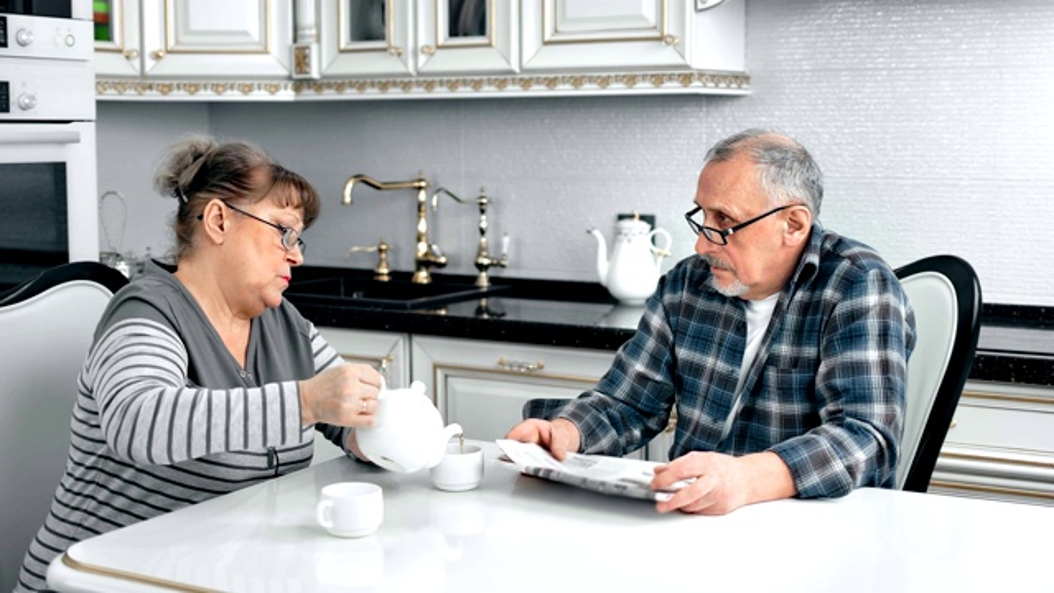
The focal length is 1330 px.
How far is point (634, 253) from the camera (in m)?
3.361
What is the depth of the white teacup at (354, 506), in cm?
157.9
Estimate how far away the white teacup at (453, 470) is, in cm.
180.8
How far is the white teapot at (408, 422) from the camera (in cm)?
174.8
